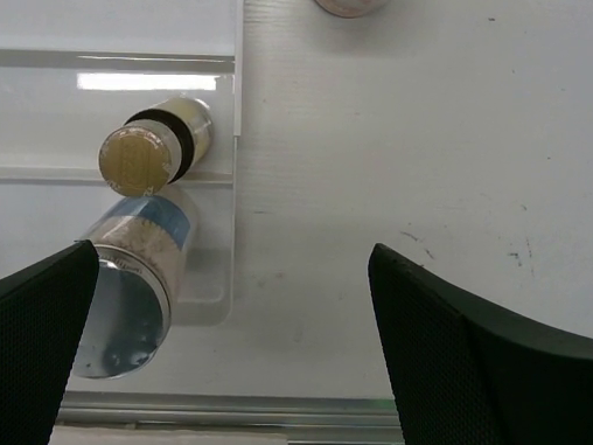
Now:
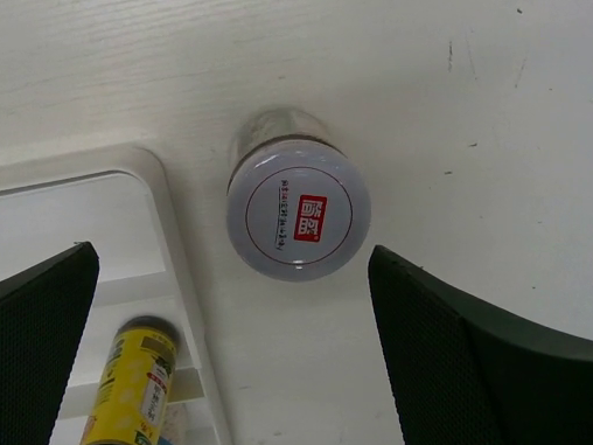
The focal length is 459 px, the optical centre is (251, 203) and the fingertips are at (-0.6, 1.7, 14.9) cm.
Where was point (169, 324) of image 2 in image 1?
[212, 115]
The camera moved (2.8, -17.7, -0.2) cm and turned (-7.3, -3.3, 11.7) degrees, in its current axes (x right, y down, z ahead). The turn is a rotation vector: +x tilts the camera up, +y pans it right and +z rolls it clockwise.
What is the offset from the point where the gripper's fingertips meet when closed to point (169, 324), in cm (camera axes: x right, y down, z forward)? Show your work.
Same point in image 1: (212, 115)
Lens distortion: small
With the camera's turn undone = (212, 115) rotated by (7.3, 3.3, -11.7) degrees = (214, 61)
Parallax in y = 61 − 324 = -263 px
Pixels from centre = 61 − 203 = -142 px
Depth = (focal length × move down − pixels from centre × move ahead) / parallax = (459 × (-17.7) − (-142) × (-0.2)) / (-263) = (-8124.3 − 28.4) / (-263) = -8152.7 / (-263) = 31.0 cm
Right of the camera = (x − centre x) × depth / focal length = (169 − 251) × 31.0 / 459 = -5.5 cm
Down from the camera = (y − centre y) × depth / focal length = (324 − 203) × 31.0 / 459 = 8.2 cm
Offset = (right, down, depth) − fingertips = (-5.5, 8.2, 31.0) − (-0.6, 1.7, 14.9) = (-4.9, 6.5, 16.1) cm
Between the fingers? no
